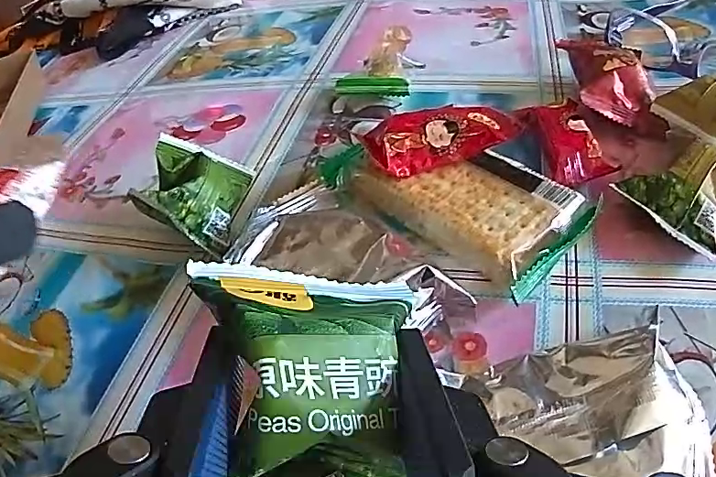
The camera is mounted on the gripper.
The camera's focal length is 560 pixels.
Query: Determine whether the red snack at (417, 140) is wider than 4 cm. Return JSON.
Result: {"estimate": false}
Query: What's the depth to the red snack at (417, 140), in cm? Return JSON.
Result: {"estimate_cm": 21.9}
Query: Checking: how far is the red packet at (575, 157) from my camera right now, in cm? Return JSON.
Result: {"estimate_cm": 22.3}
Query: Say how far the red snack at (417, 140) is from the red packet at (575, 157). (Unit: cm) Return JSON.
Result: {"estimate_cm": 7.2}
